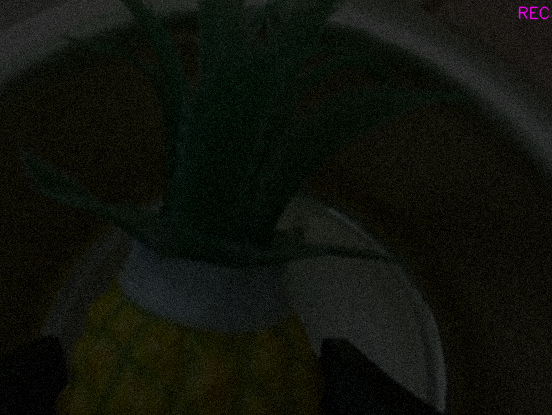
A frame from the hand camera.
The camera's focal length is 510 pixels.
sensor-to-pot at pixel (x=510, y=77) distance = 107 mm
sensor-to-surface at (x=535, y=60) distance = 187 mm
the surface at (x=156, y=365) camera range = 86 mm
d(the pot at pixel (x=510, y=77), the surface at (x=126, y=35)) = 84 mm
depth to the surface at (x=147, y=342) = 88 mm
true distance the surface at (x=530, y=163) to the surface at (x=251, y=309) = 63 mm
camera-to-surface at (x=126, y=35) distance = 117 mm
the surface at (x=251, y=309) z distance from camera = 93 mm
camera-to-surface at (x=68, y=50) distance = 116 mm
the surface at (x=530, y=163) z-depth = 104 mm
